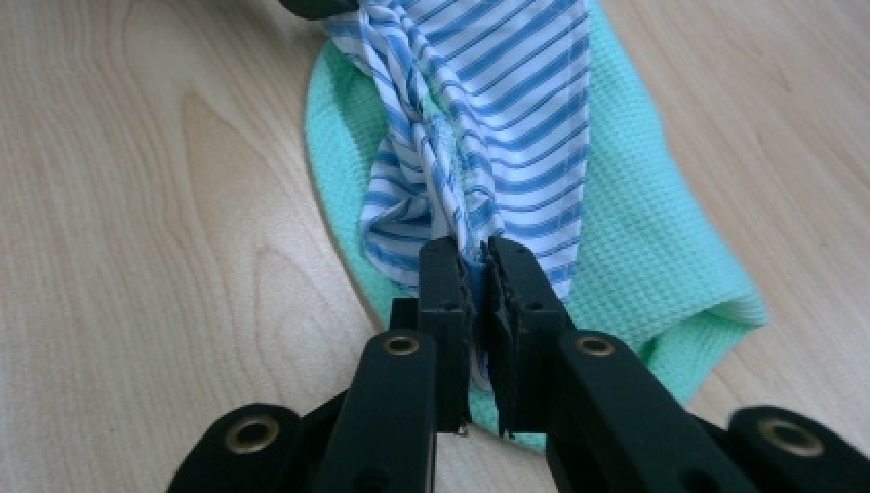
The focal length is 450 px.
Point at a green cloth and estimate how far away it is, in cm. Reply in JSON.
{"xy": [663, 292], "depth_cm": 11.9}
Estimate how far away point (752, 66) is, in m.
0.236
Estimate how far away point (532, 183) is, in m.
0.126
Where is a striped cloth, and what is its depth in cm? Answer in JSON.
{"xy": [475, 64], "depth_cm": 14.1}
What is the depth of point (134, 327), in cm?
10.7
